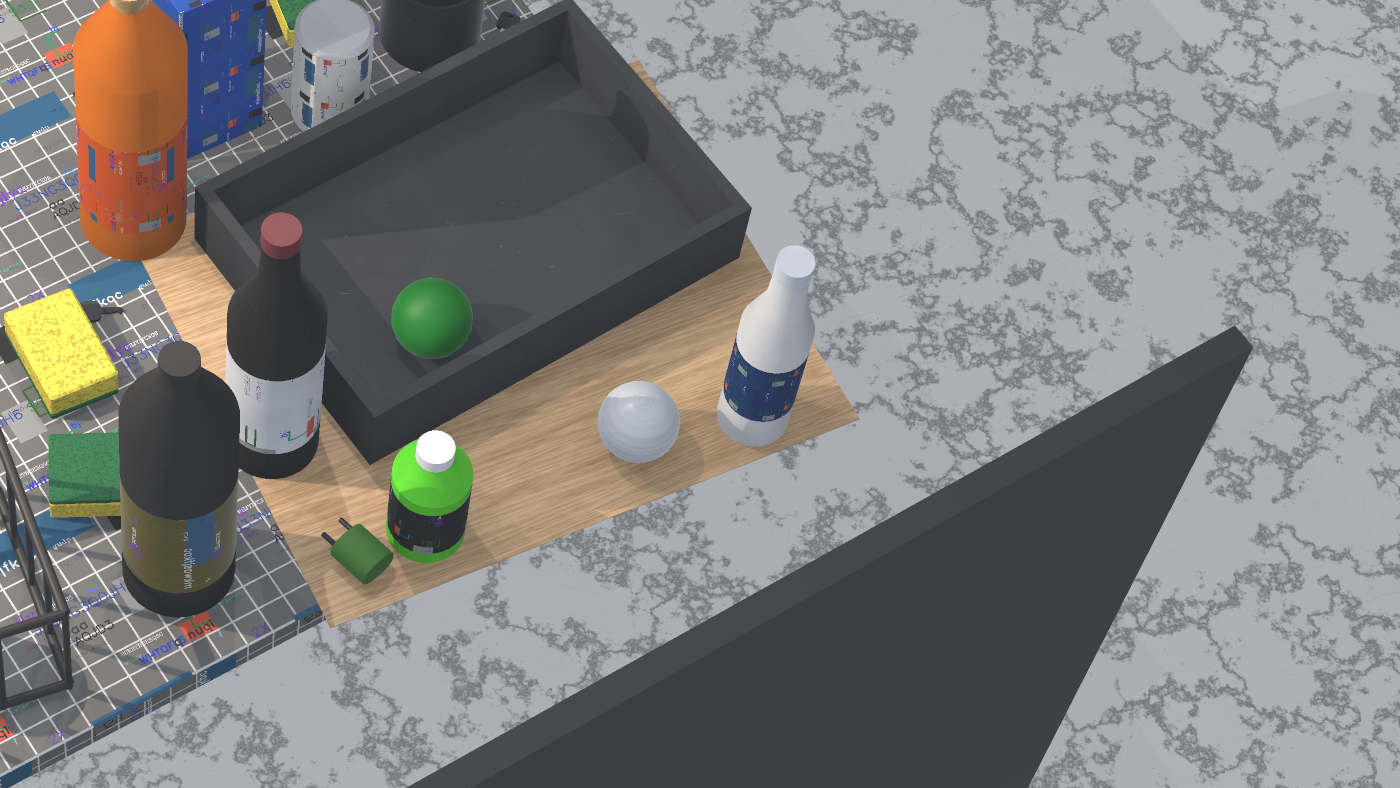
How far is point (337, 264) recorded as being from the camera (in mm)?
2798

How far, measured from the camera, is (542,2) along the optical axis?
387.7cm

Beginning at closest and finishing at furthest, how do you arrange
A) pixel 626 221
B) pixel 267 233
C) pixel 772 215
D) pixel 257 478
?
pixel 267 233 < pixel 257 478 < pixel 626 221 < pixel 772 215

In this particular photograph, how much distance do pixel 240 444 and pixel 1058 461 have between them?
0.759m

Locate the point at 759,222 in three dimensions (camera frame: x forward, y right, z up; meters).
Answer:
(3.755, 0.067, 0.192)

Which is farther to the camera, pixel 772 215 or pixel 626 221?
pixel 772 215

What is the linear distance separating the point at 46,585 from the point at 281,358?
0.244 metres

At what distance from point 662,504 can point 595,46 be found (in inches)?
31.43

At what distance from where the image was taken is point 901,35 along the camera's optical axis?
3923 millimetres

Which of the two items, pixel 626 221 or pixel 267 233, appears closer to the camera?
pixel 267 233

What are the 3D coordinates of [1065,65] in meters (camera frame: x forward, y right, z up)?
(3.932, 0.429, 0.386)

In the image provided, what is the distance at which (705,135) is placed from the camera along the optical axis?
3809mm

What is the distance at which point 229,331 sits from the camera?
8.344 ft

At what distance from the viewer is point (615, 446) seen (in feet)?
8.861

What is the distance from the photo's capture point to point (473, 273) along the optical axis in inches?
110.67

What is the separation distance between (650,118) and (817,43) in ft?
3.550

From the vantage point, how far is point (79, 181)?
273.1cm
